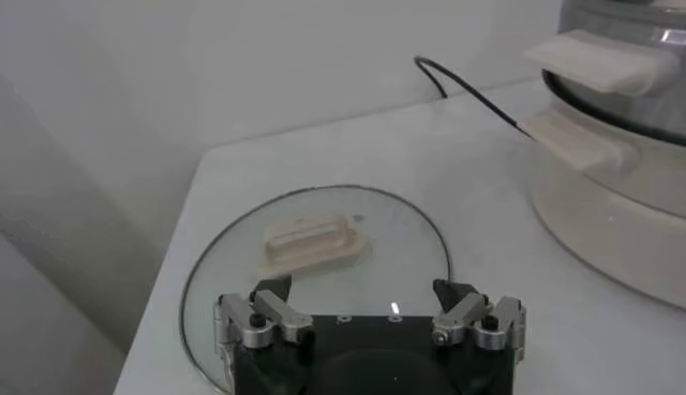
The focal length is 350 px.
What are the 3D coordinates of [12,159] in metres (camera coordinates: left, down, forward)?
(0.568, -0.067, 0.596)

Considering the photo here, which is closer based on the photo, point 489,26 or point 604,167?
point 604,167

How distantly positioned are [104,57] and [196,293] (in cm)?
41.3

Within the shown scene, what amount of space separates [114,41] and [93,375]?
574mm

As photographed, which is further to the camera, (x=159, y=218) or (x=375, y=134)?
(x=159, y=218)

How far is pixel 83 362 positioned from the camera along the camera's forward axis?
61.4 cm

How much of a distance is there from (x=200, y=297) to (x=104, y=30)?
17.01 inches

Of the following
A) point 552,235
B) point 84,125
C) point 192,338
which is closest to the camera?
point 192,338

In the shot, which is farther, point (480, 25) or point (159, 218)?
point (159, 218)

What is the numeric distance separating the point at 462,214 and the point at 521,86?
15.10 inches

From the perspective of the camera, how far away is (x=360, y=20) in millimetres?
564

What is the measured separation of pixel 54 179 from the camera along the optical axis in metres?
0.630

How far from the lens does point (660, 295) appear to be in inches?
11.13

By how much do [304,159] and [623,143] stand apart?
1.335 ft

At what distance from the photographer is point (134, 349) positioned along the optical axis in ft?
1.115

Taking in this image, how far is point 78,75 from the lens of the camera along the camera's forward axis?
54.3 cm

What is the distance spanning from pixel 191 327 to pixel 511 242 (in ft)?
1.099

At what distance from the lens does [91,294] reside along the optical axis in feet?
2.623

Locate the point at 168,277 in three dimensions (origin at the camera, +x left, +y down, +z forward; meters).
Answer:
(0.204, 0.091, 0.406)

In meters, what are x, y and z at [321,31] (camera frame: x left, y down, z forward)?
(0.038, -0.267, 0.563)

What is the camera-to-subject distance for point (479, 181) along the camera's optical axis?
1.481 ft

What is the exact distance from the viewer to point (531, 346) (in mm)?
281

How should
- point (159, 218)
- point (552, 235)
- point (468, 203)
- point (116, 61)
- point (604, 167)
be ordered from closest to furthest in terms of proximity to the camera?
point (604, 167), point (552, 235), point (468, 203), point (116, 61), point (159, 218)
